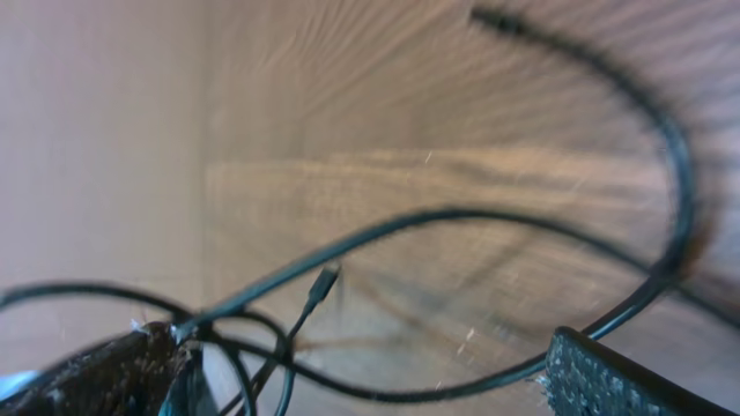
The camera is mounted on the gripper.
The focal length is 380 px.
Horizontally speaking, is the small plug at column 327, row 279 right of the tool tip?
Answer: no
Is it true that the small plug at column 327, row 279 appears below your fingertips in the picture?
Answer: no
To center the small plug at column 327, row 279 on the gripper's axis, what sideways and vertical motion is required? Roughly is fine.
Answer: left 0.03 meters / down 0.10 meters
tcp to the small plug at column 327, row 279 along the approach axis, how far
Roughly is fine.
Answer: 0.17 meters
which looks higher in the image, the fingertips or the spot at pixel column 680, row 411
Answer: the fingertips
